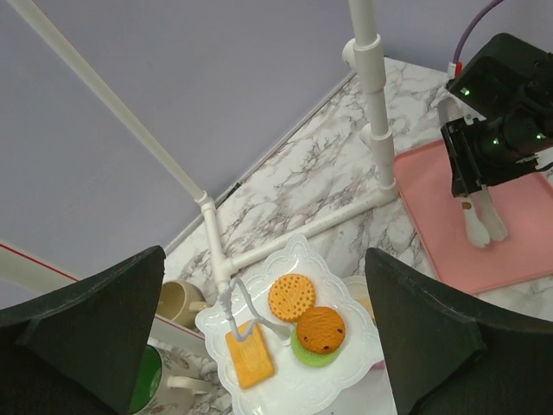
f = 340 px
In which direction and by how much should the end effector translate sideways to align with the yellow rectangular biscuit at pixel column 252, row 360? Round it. Left by 2 centimetres.
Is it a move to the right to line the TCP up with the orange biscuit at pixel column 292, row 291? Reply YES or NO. YES.
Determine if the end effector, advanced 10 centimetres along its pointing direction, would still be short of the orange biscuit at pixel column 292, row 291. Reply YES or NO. NO.
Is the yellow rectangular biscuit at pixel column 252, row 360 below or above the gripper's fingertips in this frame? Below.
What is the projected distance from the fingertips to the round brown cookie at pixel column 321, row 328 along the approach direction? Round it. 3 centimetres.
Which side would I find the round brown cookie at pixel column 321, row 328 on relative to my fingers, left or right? Right.
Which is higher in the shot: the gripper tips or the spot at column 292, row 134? The spot at column 292, row 134.
